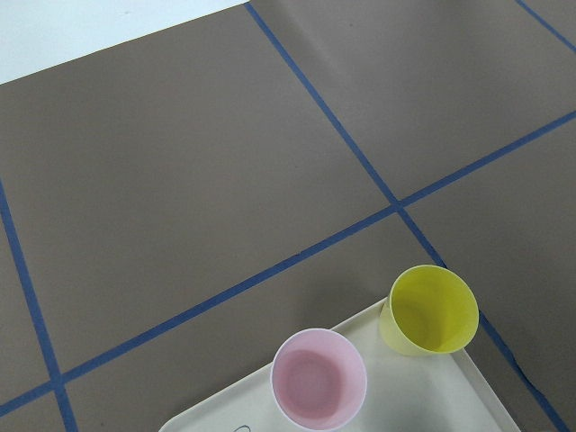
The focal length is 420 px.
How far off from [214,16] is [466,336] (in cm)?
54.8

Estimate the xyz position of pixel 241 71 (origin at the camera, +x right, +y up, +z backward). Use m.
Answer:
(-0.065, 0.203, -0.577)

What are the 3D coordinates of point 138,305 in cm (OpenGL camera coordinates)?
(-15.5, -9.0, -43.2)

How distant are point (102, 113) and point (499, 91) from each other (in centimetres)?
53.6

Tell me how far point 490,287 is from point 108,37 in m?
0.722

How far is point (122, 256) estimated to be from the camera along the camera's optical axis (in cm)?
45.4

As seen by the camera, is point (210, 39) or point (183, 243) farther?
point (210, 39)

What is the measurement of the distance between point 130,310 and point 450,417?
330 mm

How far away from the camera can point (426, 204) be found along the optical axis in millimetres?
497

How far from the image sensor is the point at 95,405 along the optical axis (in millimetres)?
390

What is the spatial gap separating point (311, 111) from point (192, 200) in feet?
0.648

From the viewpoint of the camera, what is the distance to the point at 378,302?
42.8 centimetres

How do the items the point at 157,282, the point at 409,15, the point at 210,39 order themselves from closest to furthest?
the point at 157,282
the point at 210,39
the point at 409,15

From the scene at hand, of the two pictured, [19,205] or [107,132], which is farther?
[107,132]

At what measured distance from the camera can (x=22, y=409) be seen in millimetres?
385

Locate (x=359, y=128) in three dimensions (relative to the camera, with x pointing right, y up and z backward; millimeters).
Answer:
(92, 117, -543)

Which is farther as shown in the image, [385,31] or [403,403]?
[385,31]

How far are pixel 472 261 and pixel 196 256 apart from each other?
1.006ft

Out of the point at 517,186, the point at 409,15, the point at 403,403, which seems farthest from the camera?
the point at 409,15

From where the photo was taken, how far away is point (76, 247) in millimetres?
456

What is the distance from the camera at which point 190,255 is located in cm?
45.8

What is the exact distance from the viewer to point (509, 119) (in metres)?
0.560

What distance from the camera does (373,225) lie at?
1.584 feet
